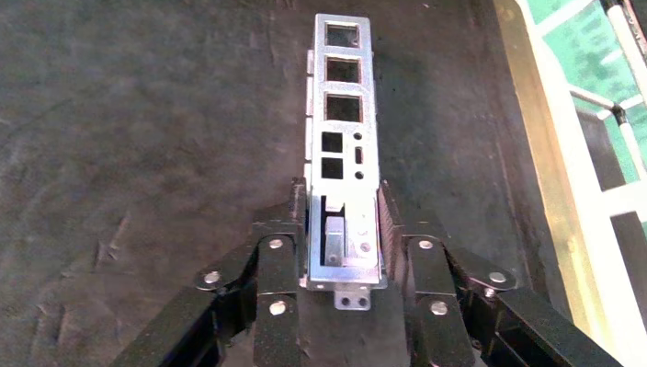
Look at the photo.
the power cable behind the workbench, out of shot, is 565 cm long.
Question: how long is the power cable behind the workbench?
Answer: 565 cm

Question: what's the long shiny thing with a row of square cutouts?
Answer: a silvery metal bracket or panel

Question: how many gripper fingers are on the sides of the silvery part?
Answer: there are two, one on each side.

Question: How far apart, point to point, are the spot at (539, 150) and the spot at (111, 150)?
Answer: Straight line: 28.3 cm.

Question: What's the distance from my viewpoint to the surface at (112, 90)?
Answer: Roughly 14.9 cm from the viewpoint.

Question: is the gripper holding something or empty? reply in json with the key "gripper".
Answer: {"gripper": "holding something"}

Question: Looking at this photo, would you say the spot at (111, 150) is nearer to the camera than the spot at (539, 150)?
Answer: Yes.

